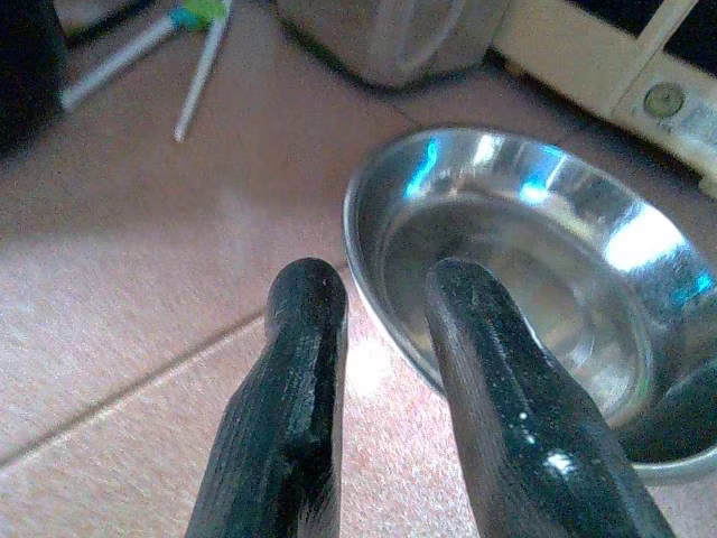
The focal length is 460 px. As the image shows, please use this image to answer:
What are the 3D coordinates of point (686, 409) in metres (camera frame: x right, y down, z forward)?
(0.119, 0.051, 0.162)

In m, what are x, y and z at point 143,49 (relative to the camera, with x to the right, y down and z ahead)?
(-0.113, -0.115, 0.233)

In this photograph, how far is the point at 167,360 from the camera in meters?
0.144

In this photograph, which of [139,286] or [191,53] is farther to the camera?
[191,53]

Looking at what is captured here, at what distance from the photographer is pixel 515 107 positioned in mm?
291

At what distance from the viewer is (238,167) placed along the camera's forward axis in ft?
0.665

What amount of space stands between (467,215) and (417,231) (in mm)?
30

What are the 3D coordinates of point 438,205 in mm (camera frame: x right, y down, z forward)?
(38, -31, 215)

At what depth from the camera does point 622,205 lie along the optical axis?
21.1cm

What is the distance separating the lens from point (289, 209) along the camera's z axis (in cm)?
19.4

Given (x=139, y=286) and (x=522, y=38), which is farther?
(x=522, y=38)

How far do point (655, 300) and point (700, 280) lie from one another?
1.9cm

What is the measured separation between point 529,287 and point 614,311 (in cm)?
4.1

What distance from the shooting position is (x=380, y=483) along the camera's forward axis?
0.135 m

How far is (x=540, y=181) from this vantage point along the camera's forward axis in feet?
0.719

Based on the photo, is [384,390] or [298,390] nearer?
[298,390]

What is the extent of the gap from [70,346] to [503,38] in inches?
11.83

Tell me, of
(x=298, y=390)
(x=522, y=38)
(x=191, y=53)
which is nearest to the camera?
(x=298, y=390)

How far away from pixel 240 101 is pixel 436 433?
185mm

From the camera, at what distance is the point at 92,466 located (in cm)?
12.2

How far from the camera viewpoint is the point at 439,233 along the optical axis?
207 mm

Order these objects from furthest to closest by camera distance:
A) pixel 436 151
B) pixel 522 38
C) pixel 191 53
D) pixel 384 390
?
pixel 522 38, pixel 191 53, pixel 436 151, pixel 384 390

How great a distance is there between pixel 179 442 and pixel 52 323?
58 mm
